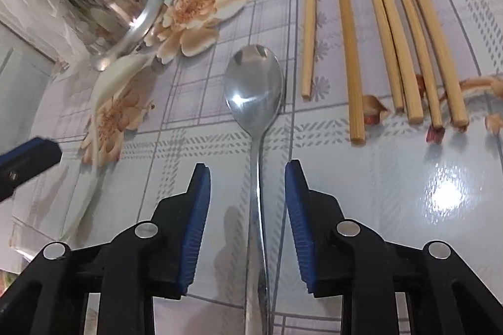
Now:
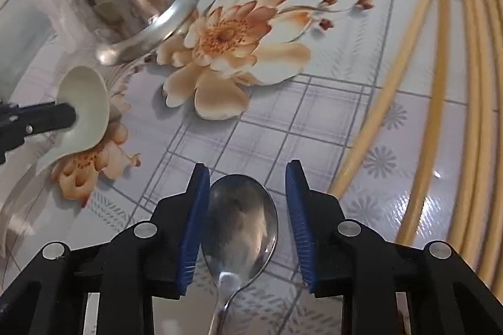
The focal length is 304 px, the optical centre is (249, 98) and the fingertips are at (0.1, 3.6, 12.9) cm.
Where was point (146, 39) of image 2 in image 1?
[132, 41]
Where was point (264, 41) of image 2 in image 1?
out of view
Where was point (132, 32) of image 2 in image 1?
[120, 37]
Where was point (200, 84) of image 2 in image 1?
[182, 40]
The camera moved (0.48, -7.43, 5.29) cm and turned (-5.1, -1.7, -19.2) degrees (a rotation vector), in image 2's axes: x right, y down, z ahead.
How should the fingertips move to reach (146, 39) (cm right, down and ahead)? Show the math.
Same point in image 1: (132, 41)
Lens distortion: too large to triangulate
Depth ~ 22.7 cm
Right of the camera ~ -8.1 cm
Down from the camera ~ -4.7 cm
From the fingertips = (right, down, depth) - fingertips = (-8.1, -4.7, 22.7) - (0.1, 3.6, 12.9) = (-8.2, -8.3, 9.8) cm
Would closing now pinch that exact spot? no
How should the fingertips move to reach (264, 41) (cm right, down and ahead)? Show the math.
Same point in image 1: out of view, so can't triangulate
Depth ~ 18.9 cm
Right of the camera = (x - centre x) * depth / focal length = (264 - 249) * 18.9 / 304 = 0.9 cm
Down from the camera = (y - centre y) * depth / focal length = (41 - 98) * 18.9 / 304 = -3.5 cm
From the fingertips = (right, down, depth) - fingertips = (0.9, -3.5, 18.9) - (0.1, 3.6, 12.9) = (0.8, -7.1, 6.0) cm
Would closing now pinch that exact spot? no
